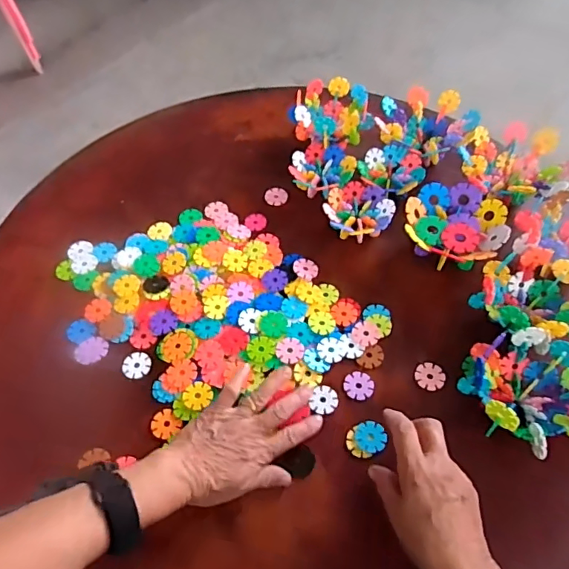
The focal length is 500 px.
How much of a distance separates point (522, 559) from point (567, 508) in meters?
0.065

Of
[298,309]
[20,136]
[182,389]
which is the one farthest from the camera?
[20,136]

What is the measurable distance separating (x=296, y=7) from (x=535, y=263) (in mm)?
1639

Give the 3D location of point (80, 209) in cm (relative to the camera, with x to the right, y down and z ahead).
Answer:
(-28.6, -10.5, 69.9)

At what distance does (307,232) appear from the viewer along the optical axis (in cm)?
66.6

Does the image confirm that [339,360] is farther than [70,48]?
No

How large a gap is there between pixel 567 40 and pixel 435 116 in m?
1.422

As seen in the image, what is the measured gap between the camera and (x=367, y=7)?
6.112ft

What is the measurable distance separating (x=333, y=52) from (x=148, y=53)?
2.176 ft

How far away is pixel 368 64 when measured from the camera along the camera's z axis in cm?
168.5

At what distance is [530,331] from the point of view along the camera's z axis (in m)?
0.489

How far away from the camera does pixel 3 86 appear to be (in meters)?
1.729

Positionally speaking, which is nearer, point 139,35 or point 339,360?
point 339,360

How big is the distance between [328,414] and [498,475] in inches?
6.73

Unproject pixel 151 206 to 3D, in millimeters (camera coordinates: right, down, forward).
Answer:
(-187, -110, 699)

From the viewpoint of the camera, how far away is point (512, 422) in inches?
17.63

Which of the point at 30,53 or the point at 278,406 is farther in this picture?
the point at 30,53

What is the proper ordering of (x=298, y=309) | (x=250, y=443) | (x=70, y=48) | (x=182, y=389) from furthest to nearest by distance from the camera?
(x=70, y=48) > (x=298, y=309) > (x=182, y=389) > (x=250, y=443)

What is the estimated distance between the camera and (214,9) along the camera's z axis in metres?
1.868

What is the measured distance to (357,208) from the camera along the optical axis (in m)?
0.659

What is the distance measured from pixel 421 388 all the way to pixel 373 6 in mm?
1779

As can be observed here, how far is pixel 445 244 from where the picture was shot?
1.959 feet

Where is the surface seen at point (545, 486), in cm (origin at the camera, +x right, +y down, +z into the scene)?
(24.1, 18.7, 46.0)
